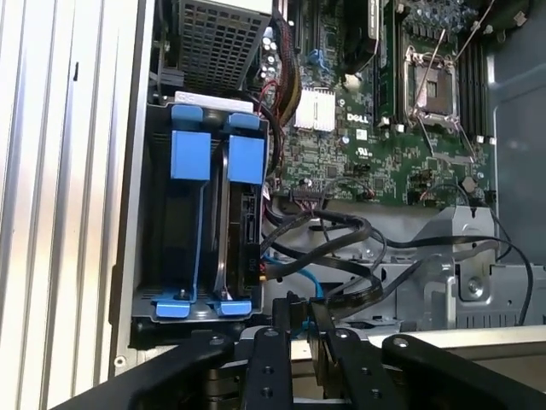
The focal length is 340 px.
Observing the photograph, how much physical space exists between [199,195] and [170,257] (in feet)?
0.391

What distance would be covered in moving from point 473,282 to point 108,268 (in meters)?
0.327

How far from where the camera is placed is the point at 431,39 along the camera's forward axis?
40.6cm

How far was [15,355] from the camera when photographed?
0.911ft

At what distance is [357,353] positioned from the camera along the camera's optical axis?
0.103m

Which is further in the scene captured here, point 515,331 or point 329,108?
point 329,108

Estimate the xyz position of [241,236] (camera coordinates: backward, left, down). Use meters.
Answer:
(-0.190, 0.017, 0.015)

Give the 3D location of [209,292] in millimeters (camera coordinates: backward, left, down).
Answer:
(-201, 37, 49)

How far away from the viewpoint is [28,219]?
0.953 feet

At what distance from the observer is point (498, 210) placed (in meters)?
0.412

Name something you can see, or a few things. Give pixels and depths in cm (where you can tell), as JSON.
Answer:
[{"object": "disk", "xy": [248, 225], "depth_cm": 19.2}, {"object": "thin blue wire", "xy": [319, 290]}]

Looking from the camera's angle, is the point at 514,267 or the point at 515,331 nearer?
the point at 515,331

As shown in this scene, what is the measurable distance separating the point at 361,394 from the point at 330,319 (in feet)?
0.185

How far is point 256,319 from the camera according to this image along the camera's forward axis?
0.189 meters

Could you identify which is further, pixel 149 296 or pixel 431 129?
pixel 431 129

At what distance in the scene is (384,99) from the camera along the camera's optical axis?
361mm

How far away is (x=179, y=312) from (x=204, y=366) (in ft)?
0.230

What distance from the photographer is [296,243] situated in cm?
34.6
